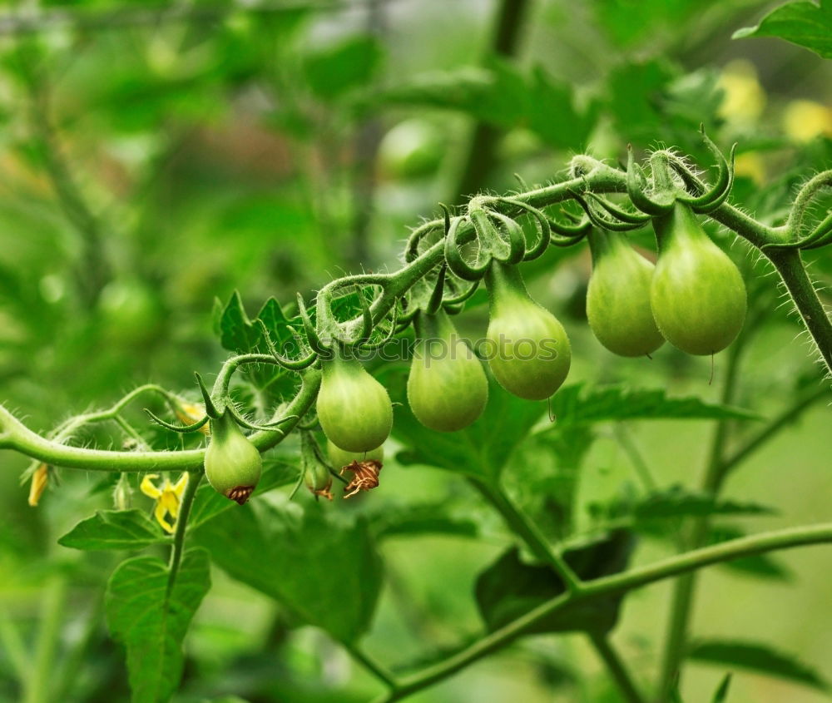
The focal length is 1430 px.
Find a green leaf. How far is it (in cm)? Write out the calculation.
Location: (501, 100)
Edge pixels: (364, 96), (596, 116)
Apparent size = sqrt((596 - 364)**2 + (116 - 96)**2) = 233 px
True size ~ 9.6 cm
Distance = focal length * true size / apparent size = 1430 * 9.6 / 233 = 58.9 cm
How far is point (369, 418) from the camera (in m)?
0.332
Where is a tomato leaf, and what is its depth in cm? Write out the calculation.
Location: (634, 405)
Edge pixels: (552, 403), (759, 417)
Apparent size = sqrt((759 - 552)**2 + (417 - 403)**2) = 207 px
True size ~ 6.4 cm
Distance = focal length * true size / apparent size = 1430 * 6.4 / 207 = 44.2 cm
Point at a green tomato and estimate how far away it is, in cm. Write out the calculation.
Location: (695, 287)
Edge pixels: (675, 205), (711, 352)
Apparent size = sqrt((711 - 675)**2 + (352 - 205)**2) = 151 px
True size ~ 3.5 cm
Distance = focal length * true size / apparent size = 1430 * 3.5 / 151 = 33.1 cm
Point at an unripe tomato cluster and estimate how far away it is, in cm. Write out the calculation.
Location: (512, 351)
Edge pixels: (209, 472), (733, 264)
Apparent size = sqrt((733 - 209)**2 + (472 - 264)**2) = 564 px
True size ~ 13.2 cm
Distance = focal length * true size / apparent size = 1430 * 13.2 / 564 = 33.5 cm
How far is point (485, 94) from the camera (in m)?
0.604
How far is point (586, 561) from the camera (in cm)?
49.8
